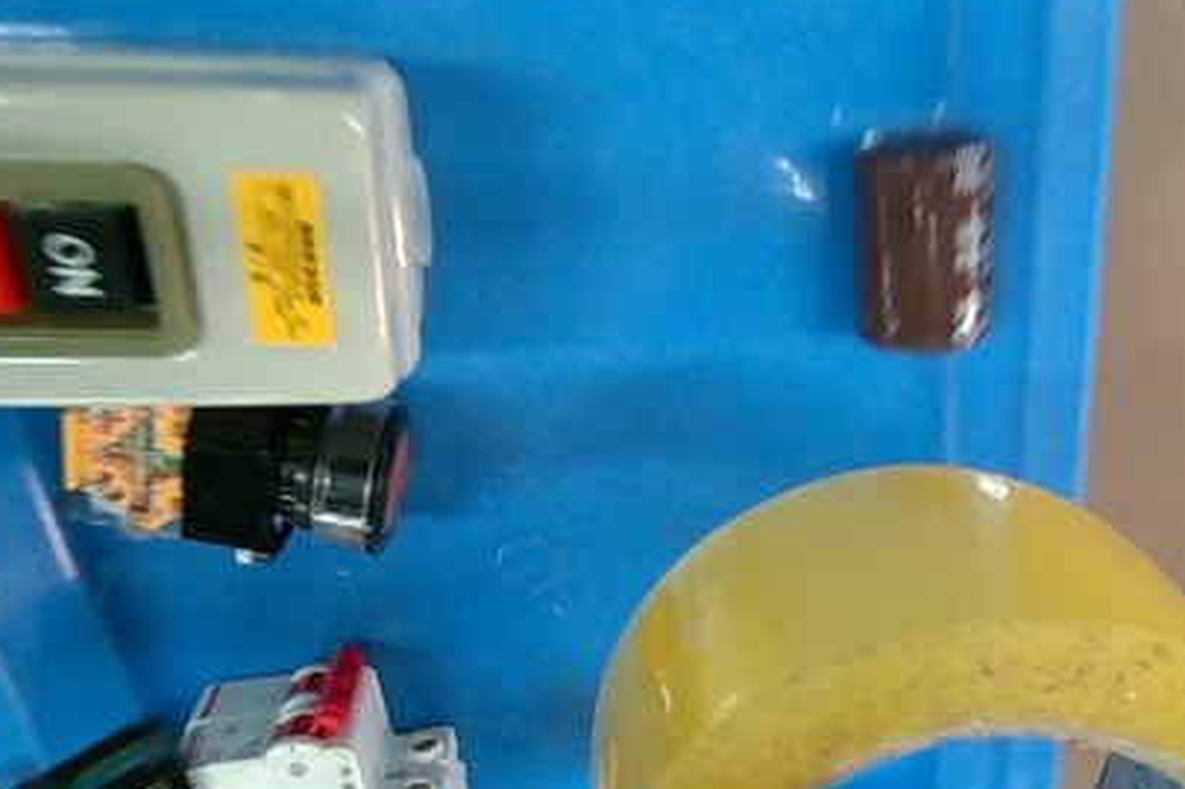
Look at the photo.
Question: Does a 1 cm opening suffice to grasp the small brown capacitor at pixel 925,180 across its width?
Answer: No.

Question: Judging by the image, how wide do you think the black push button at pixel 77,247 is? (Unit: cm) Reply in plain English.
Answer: A gripper closing on the black push button at pixel 77,247 needs an opening of about 2.0 cm.

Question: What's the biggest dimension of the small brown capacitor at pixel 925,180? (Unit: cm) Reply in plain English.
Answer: Taking its longest dimension, the small brown capacitor at pixel 925,180 measures about 4.6 cm.

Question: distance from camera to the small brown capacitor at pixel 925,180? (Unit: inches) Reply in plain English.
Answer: The small brown capacitor at pixel 925,180 sits 9.1 in from the camera.

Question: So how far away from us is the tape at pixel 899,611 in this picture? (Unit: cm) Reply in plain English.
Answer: The distance between the lens and the tape at pixel 899,611 is 11.9 cm.

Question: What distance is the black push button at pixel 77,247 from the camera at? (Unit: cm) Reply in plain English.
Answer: Looking through the camera, the black push button at pixel 77,247 is about 18.8 cm away.

